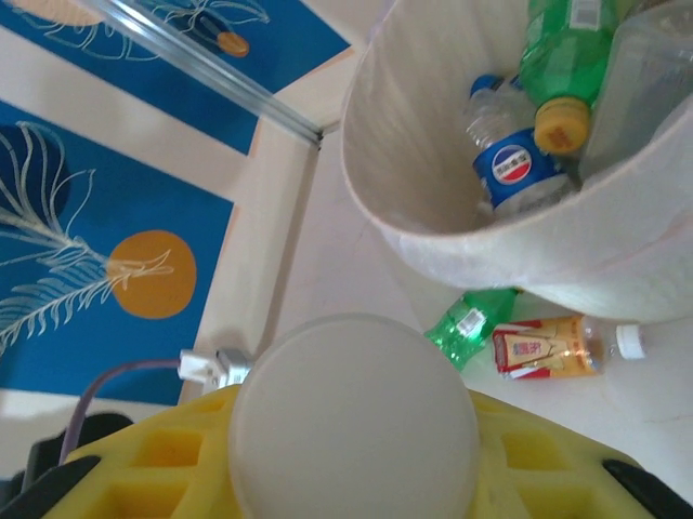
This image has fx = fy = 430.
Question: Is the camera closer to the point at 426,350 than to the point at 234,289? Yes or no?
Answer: Yes

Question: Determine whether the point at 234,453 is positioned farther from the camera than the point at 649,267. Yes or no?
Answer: No

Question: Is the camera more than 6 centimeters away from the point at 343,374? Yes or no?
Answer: Yes

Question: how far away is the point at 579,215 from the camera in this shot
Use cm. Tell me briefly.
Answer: 19.1 centimeters or so.

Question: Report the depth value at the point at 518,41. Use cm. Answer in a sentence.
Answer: The point at 518,41 sits about 38.6 centimeters away.

